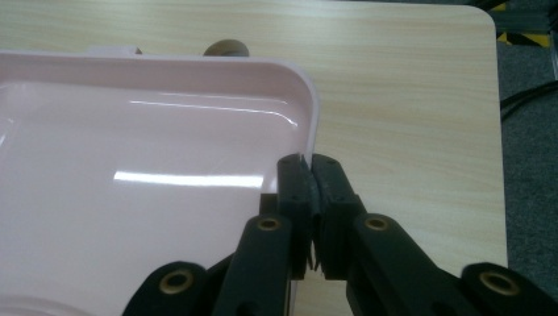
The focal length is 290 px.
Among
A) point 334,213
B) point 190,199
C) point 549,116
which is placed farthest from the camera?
point 549,116

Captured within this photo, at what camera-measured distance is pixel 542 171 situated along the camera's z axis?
30.99 inches

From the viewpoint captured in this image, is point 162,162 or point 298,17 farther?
point 298,17

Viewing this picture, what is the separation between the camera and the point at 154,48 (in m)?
0.308

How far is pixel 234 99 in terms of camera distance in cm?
18.0

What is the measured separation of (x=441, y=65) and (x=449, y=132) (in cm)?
6.7

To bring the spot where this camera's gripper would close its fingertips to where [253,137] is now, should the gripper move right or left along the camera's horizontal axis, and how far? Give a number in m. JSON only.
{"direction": "left", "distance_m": 0.024}

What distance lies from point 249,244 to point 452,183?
0.216m

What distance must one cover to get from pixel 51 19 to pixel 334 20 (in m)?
0.337

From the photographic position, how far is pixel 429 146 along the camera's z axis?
0.237 meters

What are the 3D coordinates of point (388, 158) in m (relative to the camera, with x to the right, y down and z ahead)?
(0.092, 0.001, 0.238)

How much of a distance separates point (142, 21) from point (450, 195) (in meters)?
0.357

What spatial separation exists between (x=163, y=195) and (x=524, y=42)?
3.878ft

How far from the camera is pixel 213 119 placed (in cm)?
18.1

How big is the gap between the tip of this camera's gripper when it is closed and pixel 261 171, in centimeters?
5.9

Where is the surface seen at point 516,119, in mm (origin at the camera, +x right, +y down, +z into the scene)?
(702, -114, 837)

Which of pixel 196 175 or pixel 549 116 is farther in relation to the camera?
pixel 549 116

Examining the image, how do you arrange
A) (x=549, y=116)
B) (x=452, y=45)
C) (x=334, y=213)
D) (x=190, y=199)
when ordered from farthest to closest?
1. (x=549, y=116)
2. (x=452, y=45)
3. (x=190, y=199)
4. (x=334, y=213)

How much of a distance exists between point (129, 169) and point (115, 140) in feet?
0.078

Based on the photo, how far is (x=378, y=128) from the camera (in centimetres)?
24.8

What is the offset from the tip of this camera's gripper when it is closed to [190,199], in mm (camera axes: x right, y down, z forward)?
(-62, 19, 61)

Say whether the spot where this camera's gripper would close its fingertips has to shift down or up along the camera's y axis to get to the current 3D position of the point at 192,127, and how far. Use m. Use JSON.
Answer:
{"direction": "up", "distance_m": 0.026}

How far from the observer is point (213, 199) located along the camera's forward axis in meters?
0.171

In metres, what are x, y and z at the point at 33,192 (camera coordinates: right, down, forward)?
(-0.168, 0.024, 0.194)

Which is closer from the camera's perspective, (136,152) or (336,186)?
(336,186)

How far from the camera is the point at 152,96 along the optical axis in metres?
0.192

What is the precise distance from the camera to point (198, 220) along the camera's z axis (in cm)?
16.9
